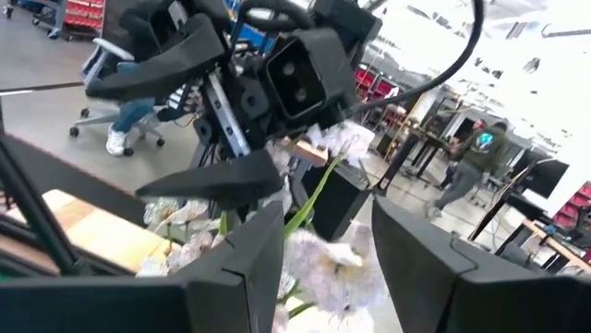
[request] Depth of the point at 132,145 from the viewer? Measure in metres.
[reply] ~2.46 m.
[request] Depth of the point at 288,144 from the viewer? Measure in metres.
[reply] ~0.20 m.
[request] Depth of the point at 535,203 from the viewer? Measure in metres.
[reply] ~3.11 m.
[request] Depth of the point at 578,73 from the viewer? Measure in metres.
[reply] ~3.92 m.
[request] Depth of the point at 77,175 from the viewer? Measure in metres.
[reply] ~1.88 m.
